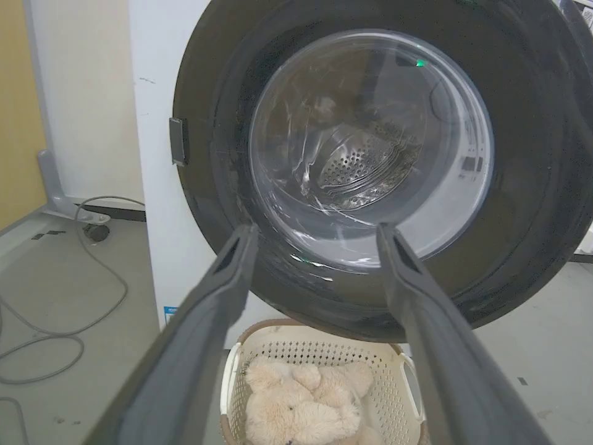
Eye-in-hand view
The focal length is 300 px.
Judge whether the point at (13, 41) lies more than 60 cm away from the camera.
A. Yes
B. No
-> A. Yes
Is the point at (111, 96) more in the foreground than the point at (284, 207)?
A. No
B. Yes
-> A. No
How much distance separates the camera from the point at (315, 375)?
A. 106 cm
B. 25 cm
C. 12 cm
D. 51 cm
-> D. 51 cm
